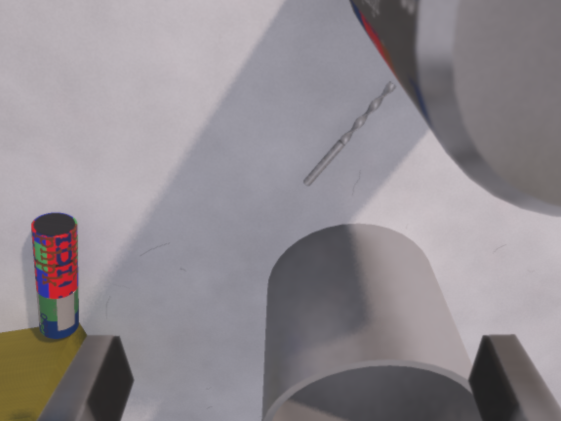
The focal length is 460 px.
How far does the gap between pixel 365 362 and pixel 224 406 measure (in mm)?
172

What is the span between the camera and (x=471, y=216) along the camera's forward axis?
0.696ft

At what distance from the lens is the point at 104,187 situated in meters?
0.205

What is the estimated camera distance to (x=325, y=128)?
0.619ft

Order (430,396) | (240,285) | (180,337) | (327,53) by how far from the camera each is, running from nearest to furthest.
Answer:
(327,53) → (430,396) → (240,285) → (180,337)

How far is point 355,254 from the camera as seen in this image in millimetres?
196

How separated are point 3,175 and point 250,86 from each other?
11.5cm

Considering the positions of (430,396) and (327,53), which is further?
(430,396)

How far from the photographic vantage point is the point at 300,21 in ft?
0.545

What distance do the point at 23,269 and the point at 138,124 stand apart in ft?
0.339

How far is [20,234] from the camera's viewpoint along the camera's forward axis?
219 millimetres

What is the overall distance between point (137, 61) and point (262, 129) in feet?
0.178

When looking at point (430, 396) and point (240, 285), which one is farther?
point (240, 285)

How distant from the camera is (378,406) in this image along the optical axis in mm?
224

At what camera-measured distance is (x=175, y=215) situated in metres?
0.213

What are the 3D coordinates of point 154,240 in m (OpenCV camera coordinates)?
(-0.060, 0.014, 0.221)

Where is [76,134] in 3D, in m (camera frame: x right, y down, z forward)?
(-0.084, -0.031, 0.191)

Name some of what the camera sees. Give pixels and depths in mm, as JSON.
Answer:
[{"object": "battery", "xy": [57, 273], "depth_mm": 209}, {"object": "block", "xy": [19, 378], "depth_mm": 222}, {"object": "mug", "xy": [359, 322], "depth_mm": 164}]
